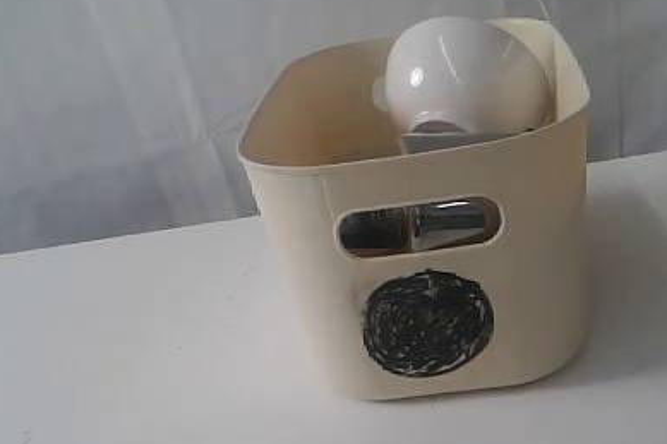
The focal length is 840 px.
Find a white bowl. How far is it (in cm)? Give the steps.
Position in the image: (460, 74)
Endpoints: (386, 75), (544, 75)
Size in the image = 544 - 386 = 158 px
Physical size ≈ 10.1 cm
Distance from the camera = focal length * physical size / size in the image = 840 * 10.1 / 158 = 53.7 cm
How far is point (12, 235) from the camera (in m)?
0.82
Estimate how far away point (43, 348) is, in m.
0.59
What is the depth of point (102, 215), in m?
0.81
